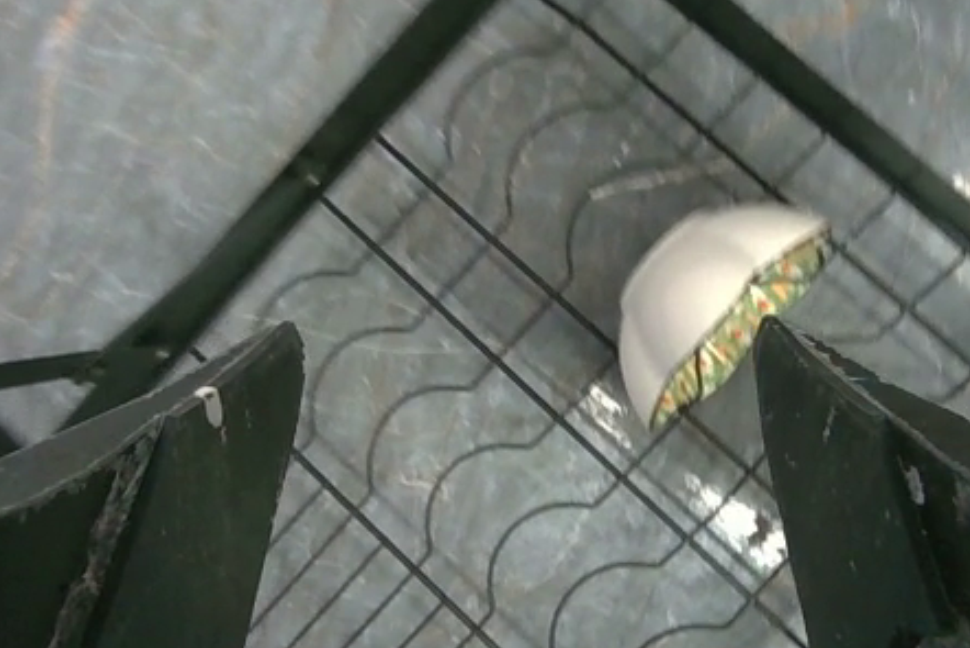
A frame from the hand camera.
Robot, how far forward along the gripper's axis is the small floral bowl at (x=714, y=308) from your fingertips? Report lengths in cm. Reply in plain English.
The remaining forward travel before the fingers are even with the small floral bowl at (x=714, y=308) is 7.9 cm.
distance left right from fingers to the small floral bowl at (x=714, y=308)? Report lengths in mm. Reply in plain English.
The sideways correction needed to align the end effector with the small floral bowl at (x=714, y=308) is 59 mm right.
